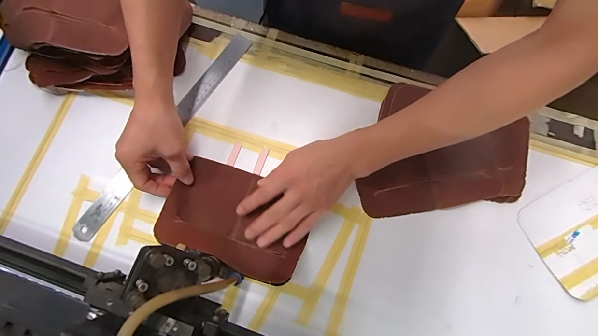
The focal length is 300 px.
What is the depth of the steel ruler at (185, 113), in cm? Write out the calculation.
Opposite edges: (244, 37), (77, 239)
Actual span ≈ 39.1 cm
Apparent span = sqrt((244 - 77)^2 + (239 - 37)^2) = 262 px
Depth = focal length * actual span / apparent span = 300 * 39.1 / 262 = 44.8 cm
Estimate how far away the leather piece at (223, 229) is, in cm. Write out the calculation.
Opposite edges: (168, 194), (304, 246)
Actual span ≈ 19.7 cm
Apparent span = sqrt((304 - 168)^2 + (246 - 194)^2) = 146 px
Depth = focal length * actual span / apparent span = 300 * 19.7 / 146 = 40.5 cm
